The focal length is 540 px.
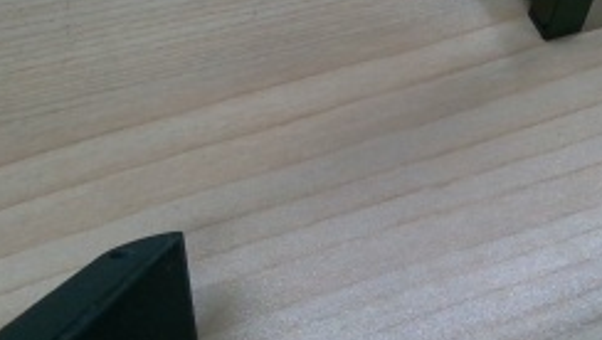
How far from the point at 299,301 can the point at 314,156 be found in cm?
2.5

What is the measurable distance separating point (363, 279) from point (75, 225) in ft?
0.152

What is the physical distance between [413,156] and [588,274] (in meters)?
0.033

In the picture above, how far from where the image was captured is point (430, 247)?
0.258 feet

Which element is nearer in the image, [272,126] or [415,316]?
[415,316]

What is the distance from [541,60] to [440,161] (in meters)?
0.029

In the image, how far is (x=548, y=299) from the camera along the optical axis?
71 mm

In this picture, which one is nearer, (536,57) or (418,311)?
(418,311)

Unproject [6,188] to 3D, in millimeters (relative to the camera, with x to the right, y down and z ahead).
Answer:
(-47, 3, 96)

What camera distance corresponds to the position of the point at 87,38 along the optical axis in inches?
4.40

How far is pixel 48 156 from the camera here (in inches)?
3.86

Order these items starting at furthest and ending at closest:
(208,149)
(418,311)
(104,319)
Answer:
(208,149), (418,311), (104,319)

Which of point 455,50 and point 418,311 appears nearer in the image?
point 418,311

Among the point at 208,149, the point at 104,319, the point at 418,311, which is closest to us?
the point at 104,319

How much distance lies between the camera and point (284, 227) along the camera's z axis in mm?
84

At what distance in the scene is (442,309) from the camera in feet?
0.241

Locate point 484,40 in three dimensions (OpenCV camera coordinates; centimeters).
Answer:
(3.4, -2.4, 9.8)

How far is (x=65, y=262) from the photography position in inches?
3.42

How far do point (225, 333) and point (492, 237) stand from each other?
4.2 cm

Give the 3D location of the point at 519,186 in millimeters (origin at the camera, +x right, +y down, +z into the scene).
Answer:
(35, 2, 82)

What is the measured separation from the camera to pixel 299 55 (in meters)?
0.102

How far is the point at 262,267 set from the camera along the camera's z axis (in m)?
0.081

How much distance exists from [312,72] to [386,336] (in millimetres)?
50
